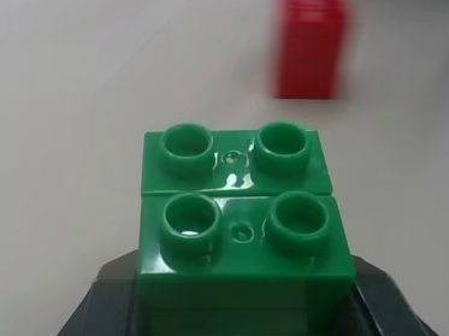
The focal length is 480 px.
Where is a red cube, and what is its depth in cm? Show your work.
Position in the image: (313, 12)
Endpoints: (278, 41), (342, 44)
Size in pixels = sqrt((342 - 278)**2 + (44 - 41)**2) = 64 px
Real size ~ 2.8 cm
Distance = focal length * real size / size in pixels = 480 * 2.8 / 64 = 21.0 cm
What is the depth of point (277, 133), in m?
0.09
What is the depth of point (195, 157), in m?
0.09
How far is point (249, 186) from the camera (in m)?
0.09
